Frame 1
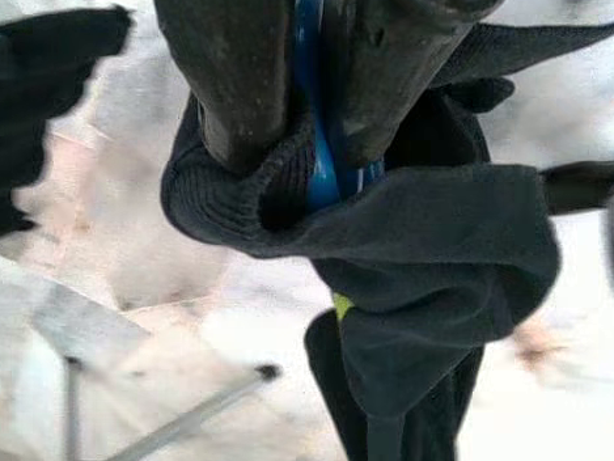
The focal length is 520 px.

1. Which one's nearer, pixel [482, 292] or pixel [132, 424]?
Closer: pixel [482, 292]
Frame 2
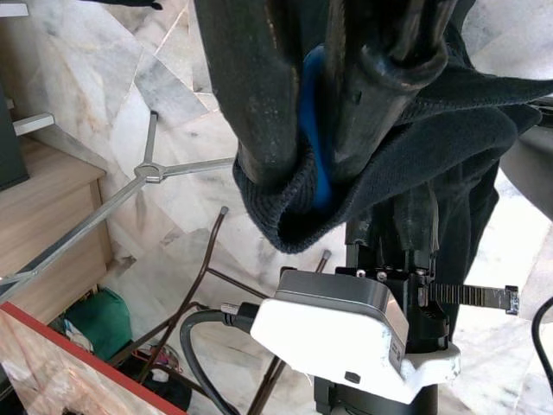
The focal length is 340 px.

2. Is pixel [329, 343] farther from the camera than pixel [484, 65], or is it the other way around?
The farther one is pixel [484, 65].
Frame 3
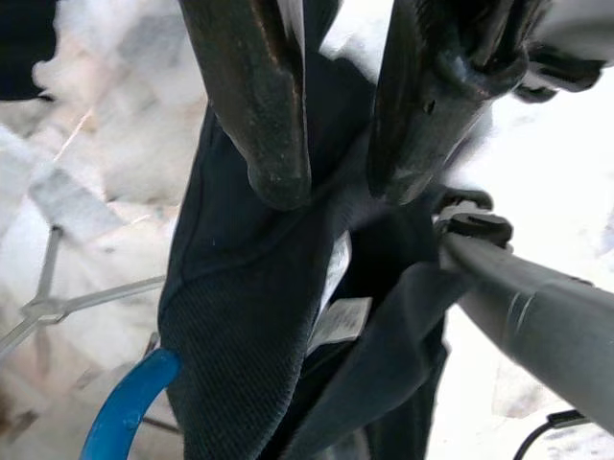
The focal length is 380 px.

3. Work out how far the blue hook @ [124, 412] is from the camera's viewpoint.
3.1 inches or so.
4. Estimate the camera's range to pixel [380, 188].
Roughly 3.6 inches from the viewpoint.
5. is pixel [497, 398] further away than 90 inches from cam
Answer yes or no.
no
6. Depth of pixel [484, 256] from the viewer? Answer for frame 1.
Estimated at 4.2 inches.
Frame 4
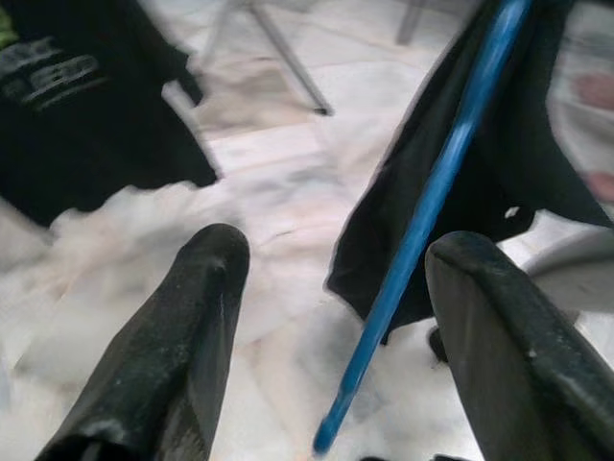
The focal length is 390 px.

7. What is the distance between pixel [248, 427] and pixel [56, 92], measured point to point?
~25.6 inches
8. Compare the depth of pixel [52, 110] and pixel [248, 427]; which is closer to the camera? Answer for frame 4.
That would be pixel [52, 110].
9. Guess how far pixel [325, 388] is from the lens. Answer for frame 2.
Estimated at 7.2 inches.
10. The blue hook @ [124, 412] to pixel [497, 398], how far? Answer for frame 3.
Looks like 41.9 inches.
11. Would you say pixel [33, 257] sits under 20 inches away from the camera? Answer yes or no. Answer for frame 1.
no
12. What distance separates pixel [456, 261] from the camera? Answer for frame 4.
About 3.3 inches from the camera.
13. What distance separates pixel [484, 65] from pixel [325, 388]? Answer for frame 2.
My estimate is 31.0 inches.
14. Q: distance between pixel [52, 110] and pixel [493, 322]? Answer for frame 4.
24.8 inches or so.
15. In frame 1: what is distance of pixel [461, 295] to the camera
That's 5.0 inches.
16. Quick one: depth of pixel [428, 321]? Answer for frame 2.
It's about 6.7 inches away.
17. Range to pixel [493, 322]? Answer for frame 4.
I'd estimate 2.6 inches.
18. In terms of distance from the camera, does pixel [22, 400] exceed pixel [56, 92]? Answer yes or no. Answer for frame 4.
yes
